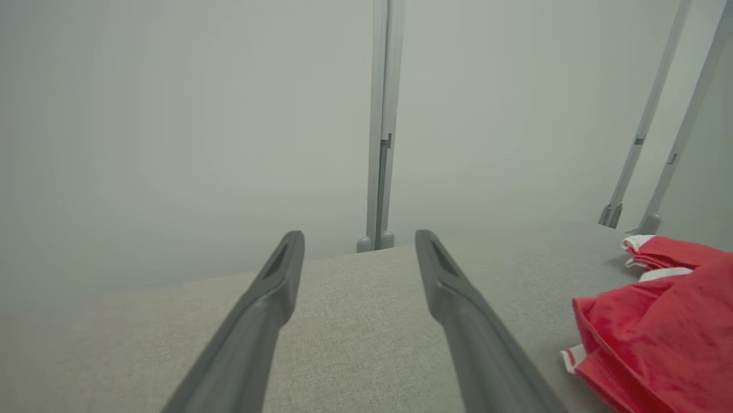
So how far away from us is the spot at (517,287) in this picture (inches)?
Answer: 13.4 in or so.
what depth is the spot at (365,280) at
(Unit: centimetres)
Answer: It's 35.4 cm away.
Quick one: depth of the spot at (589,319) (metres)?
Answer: Maybe 0.222 m.
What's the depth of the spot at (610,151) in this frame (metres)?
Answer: Roughly 0.947 m from the viewpoint.
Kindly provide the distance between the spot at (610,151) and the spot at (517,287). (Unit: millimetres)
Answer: Roughly 949 mm in a straight line.
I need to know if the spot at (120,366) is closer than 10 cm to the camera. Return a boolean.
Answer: false
